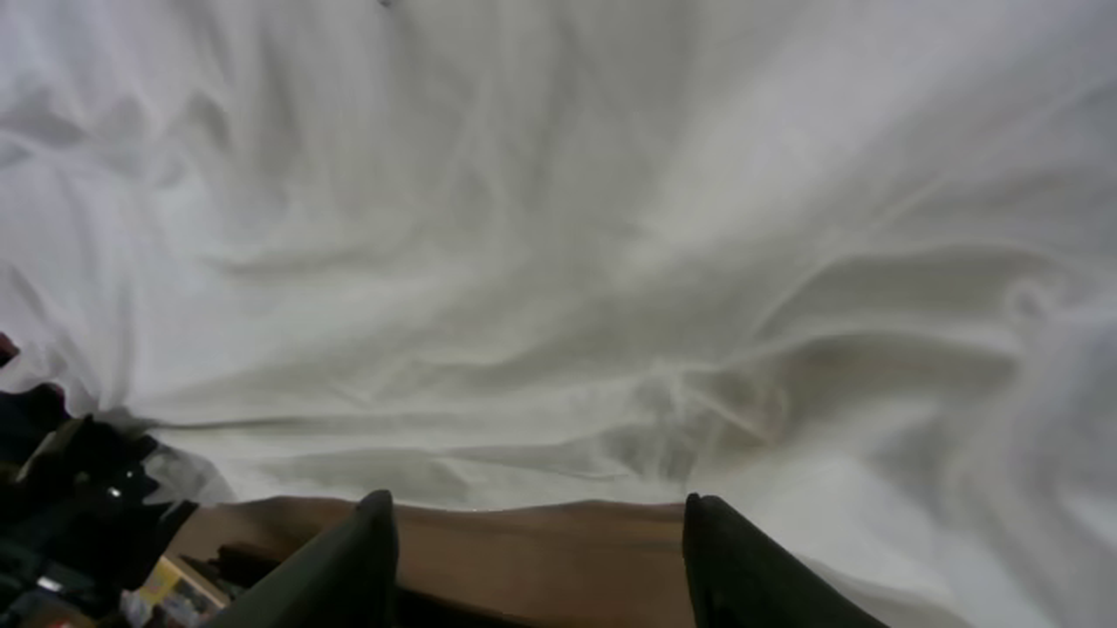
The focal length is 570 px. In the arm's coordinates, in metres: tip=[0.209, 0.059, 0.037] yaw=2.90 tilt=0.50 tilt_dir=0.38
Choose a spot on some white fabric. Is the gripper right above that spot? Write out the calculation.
White fabric: at (510, 253)
Where the gripper would land: (645, 331)
Error right in the picture ~ -0.035 m
Error up in the picture ~ 0.012 m
Picture right, in the arm's axes = (cos(yaw), sin(yaw)) = (cos(2.90), sin(2.90)) = (-0.971, 0.239)
Picture up, in the arm's axes = (-sin(yaw), cos(yaw)) = (-0.239, -0.971)
Move = error right * picture right + error up * picture up = -0.035 * (-0.971, 0.239) + 0.012 * (-0.239, -0.971) = (0.031, -0.020) m
Target = tip + move = (0.209, 0.059) + (0.031, -0.020) = (0.240, 0.039) m
Distance to move = sqrt(0.031**2 + (-0.020)**2) = 0.037 m
Lined up (within 0.02 m)? 0.037 >= 0.02, so no
